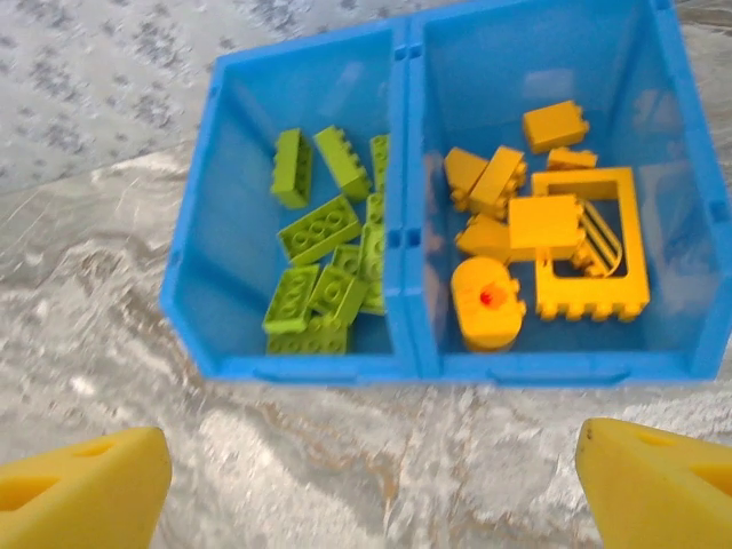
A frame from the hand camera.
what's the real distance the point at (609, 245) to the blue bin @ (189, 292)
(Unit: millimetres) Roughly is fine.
272 millimeters
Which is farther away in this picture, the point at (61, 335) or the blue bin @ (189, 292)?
the point at (61, 335)
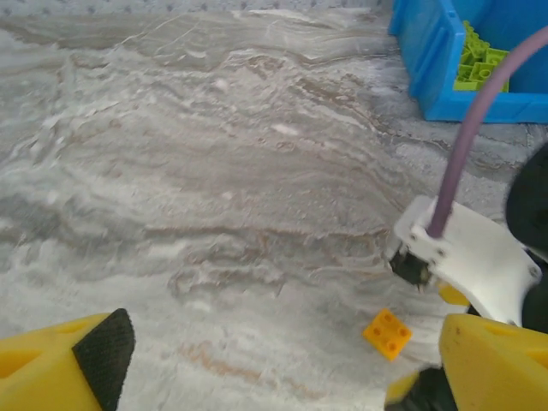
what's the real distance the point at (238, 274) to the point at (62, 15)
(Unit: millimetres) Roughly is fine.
475 millimeters
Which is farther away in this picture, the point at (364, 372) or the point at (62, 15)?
the point at (62, 15)
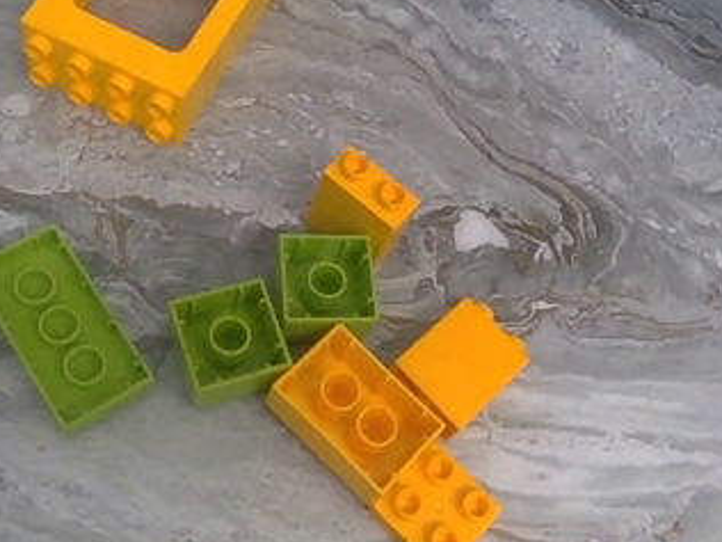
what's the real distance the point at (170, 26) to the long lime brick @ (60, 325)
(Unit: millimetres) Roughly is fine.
138 millimeters
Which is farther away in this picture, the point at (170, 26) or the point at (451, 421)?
the point at (170, 26)
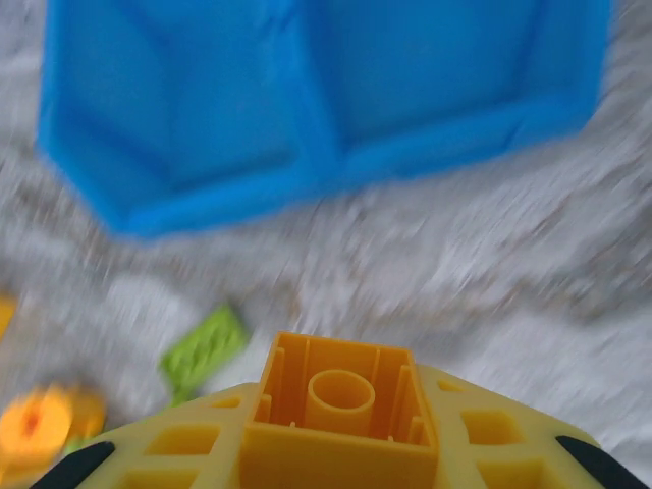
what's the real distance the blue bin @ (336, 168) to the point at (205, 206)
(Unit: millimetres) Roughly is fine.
91 millimeters
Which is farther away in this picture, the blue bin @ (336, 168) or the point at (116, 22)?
the point at (116, 22)
